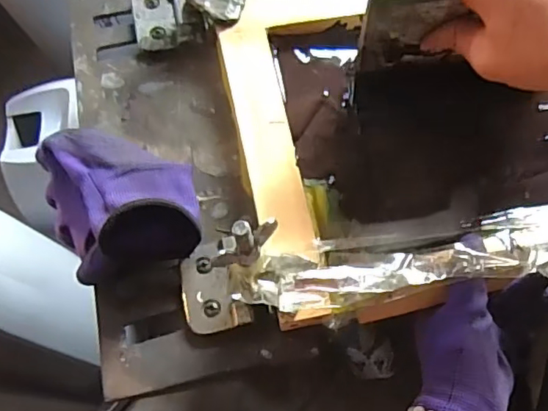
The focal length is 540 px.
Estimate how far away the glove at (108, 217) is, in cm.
36.7
